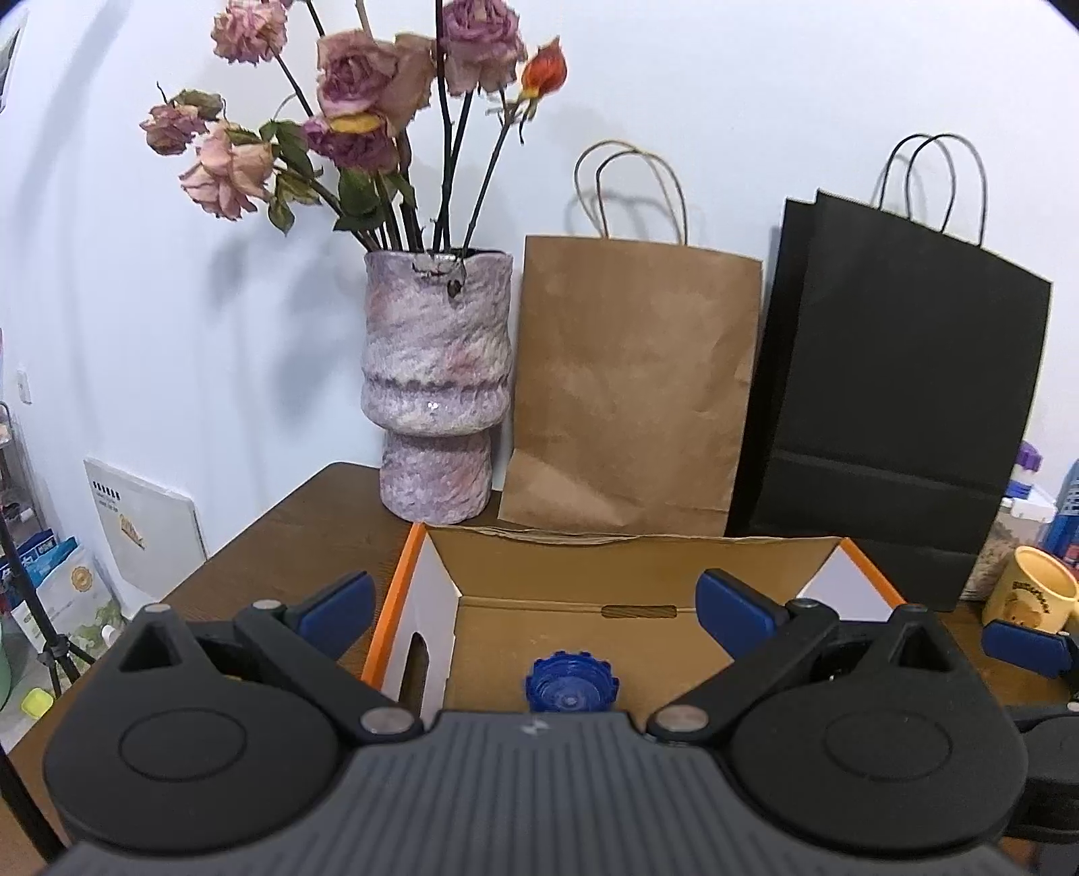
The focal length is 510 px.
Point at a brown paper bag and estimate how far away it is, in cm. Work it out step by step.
Location: (634, 345)
Endpoints: (519, 329), (753, 352)
Size in pixels = sqrt((753 - 519)**2 + (352 - 329)**2) = 235 px
True size ~ 20.3 cm
Distance from the camera = focal length * true size / size in pixels = 510 * 20.3 / 235 = 44.1 cm
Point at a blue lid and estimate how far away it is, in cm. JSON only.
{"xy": [564, 682], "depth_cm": 27.2}
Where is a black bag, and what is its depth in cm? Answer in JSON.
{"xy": [901, 354], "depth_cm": 30.6}
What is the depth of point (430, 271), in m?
0.346
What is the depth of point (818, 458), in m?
0.349
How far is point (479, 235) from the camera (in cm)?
45.4
